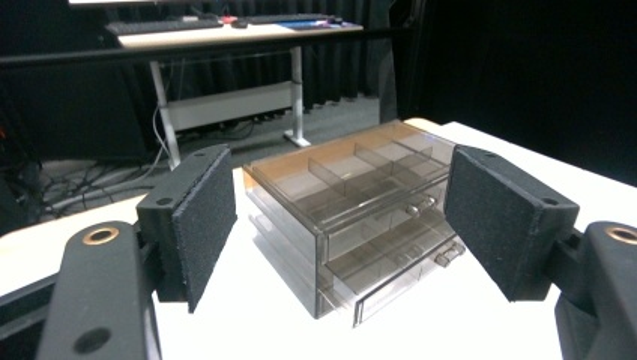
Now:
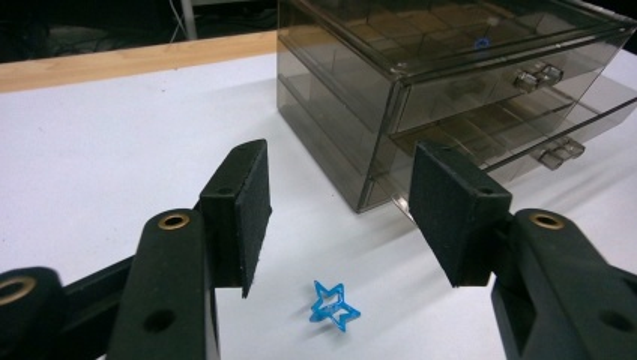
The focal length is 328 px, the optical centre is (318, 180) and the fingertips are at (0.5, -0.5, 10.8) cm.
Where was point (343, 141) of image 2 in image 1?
[296, 266]
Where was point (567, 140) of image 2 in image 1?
[453, 243]
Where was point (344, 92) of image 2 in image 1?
[289, 231]
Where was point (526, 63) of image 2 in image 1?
[412, 197]
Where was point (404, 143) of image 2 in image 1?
[337, 266]
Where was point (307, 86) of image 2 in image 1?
[267, 224]
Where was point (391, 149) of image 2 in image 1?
[328, 272]
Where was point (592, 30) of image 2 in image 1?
[448, 169]
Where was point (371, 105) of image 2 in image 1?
[307, 243]
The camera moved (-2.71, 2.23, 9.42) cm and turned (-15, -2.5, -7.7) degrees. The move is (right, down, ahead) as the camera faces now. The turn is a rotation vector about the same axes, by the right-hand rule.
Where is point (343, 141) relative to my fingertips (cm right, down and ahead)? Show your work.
Match in image 1: (296, 266)
Lens distortion: small
Without the rotation = (296, 266) rotated by (15, 2.5, 7.7) degrees = (306, 176)
Parallax in x = 306 − 343 = -37 px
Pixels from centre = 306 − 318 = -12 px
Depth = (focal length × move right − pixels from centre × move ahead) / parallax = (328 × (-2.71) − (-12) × 9.42) / (-37) = (-888.88 − (-113.04)) / (-37) = -775.84 / (-37) = 21.0 cm
Right of the camera = (x − centre x) × depth / focal length = (343 − 318) × 21.0 / 328 = 1.6 cm
Down from the camera = (y − centre y) × depth / focal length = (141 − 180) × 21.0 / 328 = -2.5 cm
Offset = (right, down, depth) − fingertips = (1.6, -2.5, 21.0) − (0.5, -0.5, 10.8) = (1.1, -2.0, 10.2) cm
If I closed now, would that point be between the fingertips? no
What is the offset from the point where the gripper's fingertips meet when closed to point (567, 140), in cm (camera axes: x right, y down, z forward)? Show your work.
Match in image 1: (453, 243)
Lens distortion: small
Without the rotation = (453, 243) rotated by (15, 2.5, 7.7) degrees = (463, 175)
Parallax in x = 463 − 567 = -104 px
Pixels from centre = 463 − 318 = 145 px
Depth = (focal length × move right − pixels from centre × move ahead) / parallax = (328 × (-2.71) − 145 × 9.42) / (-104) = (-888.88 − 1365.9) / (-104) = -2254.78 / (-104) = 21.7 cm
Right of the camera ≈ 16.7 cm
Down from the camera ≈ -2.7 cm
Offset = (right, down, depth) − fingertips = (16.7, -2.7, 21.7) − (0.5, -0.5, 10.8) = (16.2, -2.2, 10.9) cm
If I closed now, would that point be between the fingertips? no
